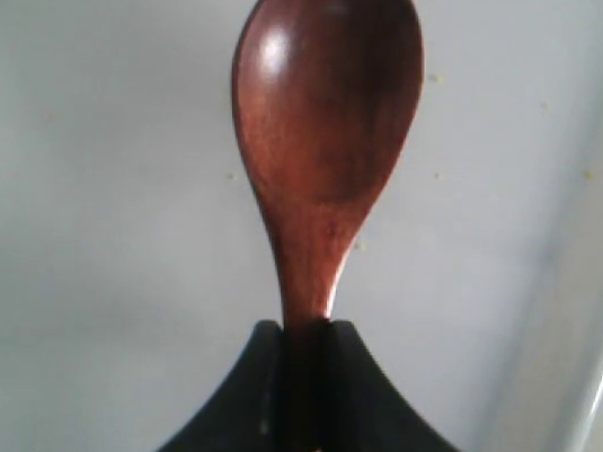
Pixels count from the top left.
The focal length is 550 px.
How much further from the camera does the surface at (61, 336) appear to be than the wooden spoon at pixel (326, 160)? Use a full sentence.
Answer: Seen from the camera, the surface at (61, 336) lies further off than the wooden spoon at pixel (326, 160) by about 33 millimetres.
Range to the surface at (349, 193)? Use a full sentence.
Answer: The camera is separated from the surface at (349, 193) by 102 millimetres.
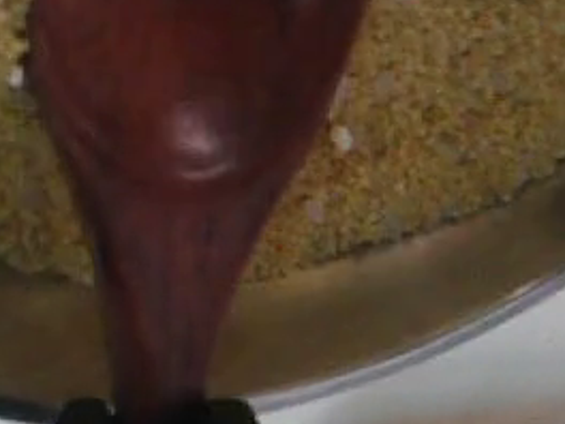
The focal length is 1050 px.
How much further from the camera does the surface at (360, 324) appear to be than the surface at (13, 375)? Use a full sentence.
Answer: Seen from the camera, the surface at (360, 324) lies further off than the surface at (13, 375) by about 31 millimetres.
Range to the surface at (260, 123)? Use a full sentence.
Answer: The camera is separated from the surface at (260, 123) by 109 millimetres.
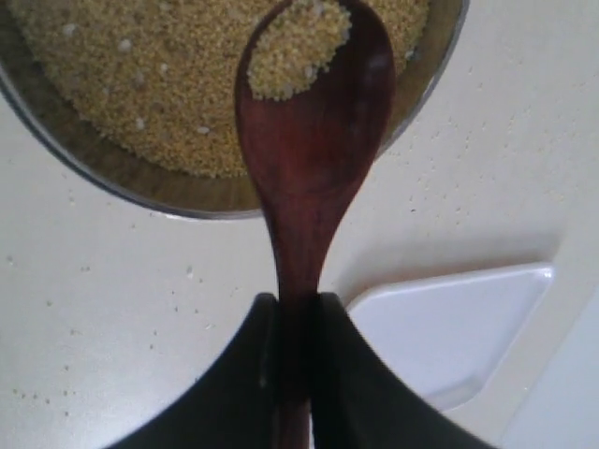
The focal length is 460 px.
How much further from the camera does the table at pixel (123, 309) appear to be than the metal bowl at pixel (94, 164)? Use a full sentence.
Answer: Seen from the camera, the table at pixel (123, 309) lies further off than the metal bowl at pixel (94, 164) by about 107 millimetres.
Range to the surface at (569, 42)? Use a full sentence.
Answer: The camera is separated from the surface at (569, 42) by 292 millimetres.
